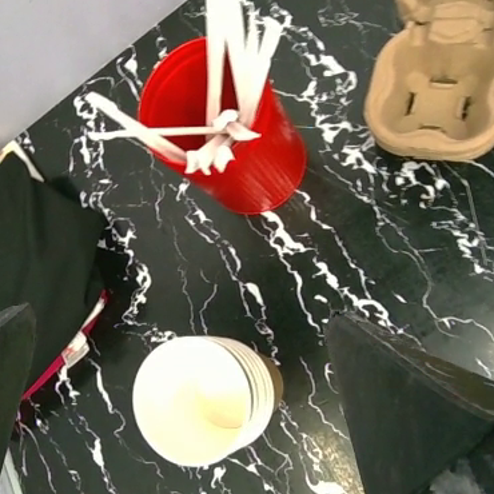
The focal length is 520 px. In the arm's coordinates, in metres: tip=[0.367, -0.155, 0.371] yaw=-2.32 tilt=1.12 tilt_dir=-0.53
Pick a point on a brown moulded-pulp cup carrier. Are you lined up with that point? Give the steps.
Brown moulded-pulp cup carrier: at (446, 75)
Spot straight below the gripper: (339, 352)
Gap right in the image: about 0.107 m
Gap up in the image: about 0.233 m
Image right, in the arm's axes = (cos(yaw), sin(yaw)) = (cos(-2.32), sin(-2.32)) = (-0.681, -0.732)
Image up, in the arm's axes = (-sin(yaw), cos(yaw)) = (0.732, -0.681)
Move = gap right * image right + gap up * image up = 0.107 * (-0.681, -0.732) + 0.233 * (0.732, -0.681) = (0.098, -0.237) m
New position = tip + move = (0.367, -0.155) + (0.098, -0.237) = (0.465, -0.392) m
Length of the move = sqrt(0.098^2 + (-0.237)^2) = 0.256 m
Lined up (within 0.02 m)? 0.256 >= 0.02, so no
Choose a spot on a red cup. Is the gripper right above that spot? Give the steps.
Red cup: at (262, 176)
Spot straight below the gripper: (339, 352)
Gap right in the image: about -0.045 m
Gap up in the image: about 0.142 m
Image right, in the arm's axes = (cos(yaw), sin(yaw)) = (cos(-2.32), sin(-2.32)) = (-0.681, -0.732)
Image up, in the arm's axes = (-sin(yaw), cos(yaw)) = (0.732, -0.681)
Move = gap right * image right + gap up * image up = -0.045 * (-0.681, -0.732) + 0.142 * (0.732, -0.681) = (0.135, -0.064) m
New position = tip + move = (0.367, -0.155) + (0.135, -0.064) = (0.502, -0.219) m
Length of the move = sqrt(0.135^2 + (-0.064)^2) = 0.149 m
Lined up (within 0.02 m)? 0.149 >= 0.02, so no
